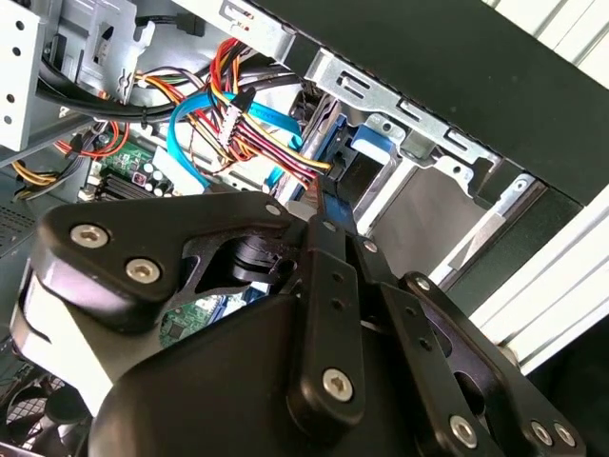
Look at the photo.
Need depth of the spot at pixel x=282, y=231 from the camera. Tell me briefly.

It's 4.5 in away.

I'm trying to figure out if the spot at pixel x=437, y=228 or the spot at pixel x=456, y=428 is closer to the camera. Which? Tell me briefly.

The spot at pixel x=456, y=428 is closest.

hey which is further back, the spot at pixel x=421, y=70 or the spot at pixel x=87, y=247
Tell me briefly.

The spot at pixel x=421, y=70, by depth.

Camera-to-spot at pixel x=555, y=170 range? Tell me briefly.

The spot at pixel x=555, y=170 sits about 5.6 in away.

